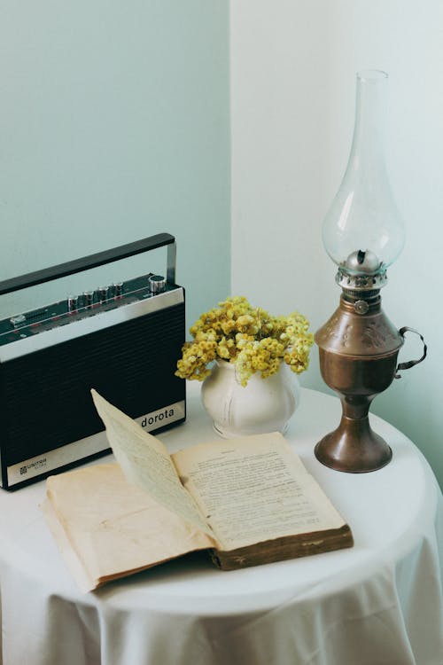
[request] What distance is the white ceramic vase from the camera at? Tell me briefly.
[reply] Approximately 5 feet.
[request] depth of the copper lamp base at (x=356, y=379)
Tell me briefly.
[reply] Estimated at 4 feet.
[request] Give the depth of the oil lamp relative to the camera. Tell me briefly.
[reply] Approximately 4 feet.
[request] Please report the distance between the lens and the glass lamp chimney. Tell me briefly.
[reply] I'd say 4 feet.
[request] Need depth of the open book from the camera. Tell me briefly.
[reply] I'd estimate 4 feet.
